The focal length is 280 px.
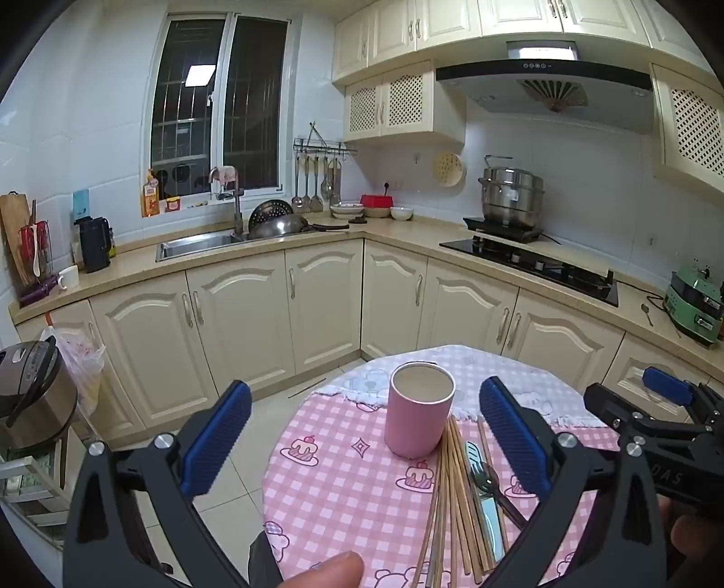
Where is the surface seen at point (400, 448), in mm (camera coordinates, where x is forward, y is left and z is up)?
(332, -47, -192)

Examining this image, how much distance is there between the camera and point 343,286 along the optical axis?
55.70 inches

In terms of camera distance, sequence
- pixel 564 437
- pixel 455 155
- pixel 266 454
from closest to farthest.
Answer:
1. pixel 564 437
2. pixel 266 454
3. pixel 455 155

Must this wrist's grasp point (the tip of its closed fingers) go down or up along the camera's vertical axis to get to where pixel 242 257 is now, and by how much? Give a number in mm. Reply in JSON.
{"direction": "up", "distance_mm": 216}

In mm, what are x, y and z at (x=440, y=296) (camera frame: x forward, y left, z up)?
(1113, -309, 28)

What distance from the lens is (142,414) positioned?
887 millimetres

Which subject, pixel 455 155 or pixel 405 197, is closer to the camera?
pixel 455 155

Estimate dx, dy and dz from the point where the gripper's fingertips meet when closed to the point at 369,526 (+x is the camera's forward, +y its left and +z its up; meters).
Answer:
(0.109, -0.005, -0.217)

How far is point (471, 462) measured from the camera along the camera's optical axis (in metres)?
0.32

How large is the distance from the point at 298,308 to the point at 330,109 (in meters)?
1.35

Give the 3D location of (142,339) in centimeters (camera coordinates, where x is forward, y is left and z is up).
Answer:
(82.5, 86.8, -14.3)

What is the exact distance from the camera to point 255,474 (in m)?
0.92

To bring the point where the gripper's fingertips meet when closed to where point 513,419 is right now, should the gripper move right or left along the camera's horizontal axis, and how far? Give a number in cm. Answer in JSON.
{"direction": "right", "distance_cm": 5.2}

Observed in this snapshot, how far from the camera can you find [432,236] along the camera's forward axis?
4.258 feet

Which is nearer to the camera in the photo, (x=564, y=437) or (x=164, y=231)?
(x=564, y=437)

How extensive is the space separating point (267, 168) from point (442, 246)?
1.21 meters

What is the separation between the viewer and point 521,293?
2.736 ft

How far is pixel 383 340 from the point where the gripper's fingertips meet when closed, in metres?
1.36

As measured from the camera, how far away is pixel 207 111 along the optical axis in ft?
3.76

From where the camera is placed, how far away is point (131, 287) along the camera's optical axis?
2.457 feet

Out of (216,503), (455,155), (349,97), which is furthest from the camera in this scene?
(349,97)

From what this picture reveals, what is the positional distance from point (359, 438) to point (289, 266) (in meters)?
0.94

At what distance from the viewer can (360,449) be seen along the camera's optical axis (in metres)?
0.35

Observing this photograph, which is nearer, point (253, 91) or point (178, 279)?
point (178, 279)

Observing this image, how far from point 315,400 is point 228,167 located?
4.134 feet

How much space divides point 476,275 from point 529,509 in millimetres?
836

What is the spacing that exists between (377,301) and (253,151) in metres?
1.20
